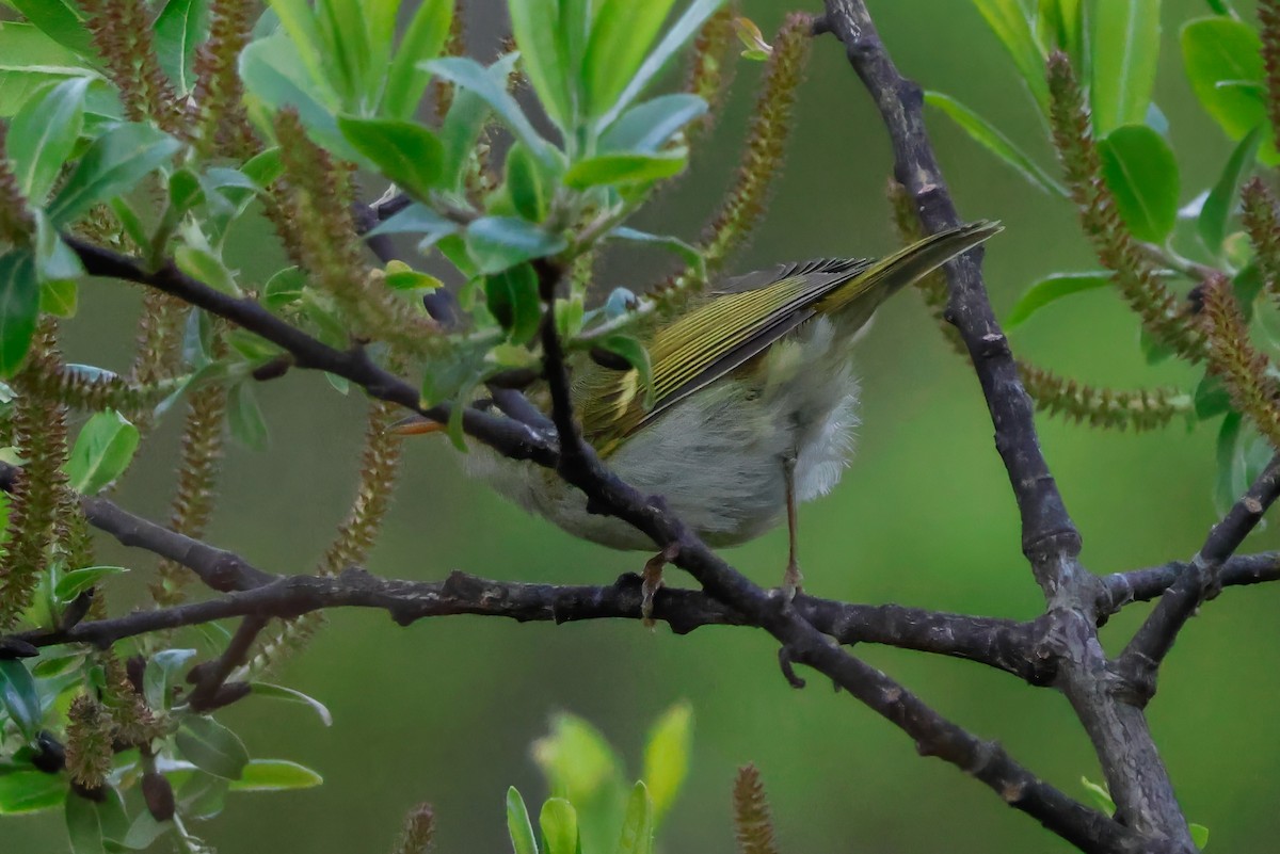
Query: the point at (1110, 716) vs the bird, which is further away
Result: Probably the bird.
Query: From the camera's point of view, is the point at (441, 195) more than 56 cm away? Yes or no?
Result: no
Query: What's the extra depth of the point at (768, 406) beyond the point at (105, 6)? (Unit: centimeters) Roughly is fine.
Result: 16 cm farther.
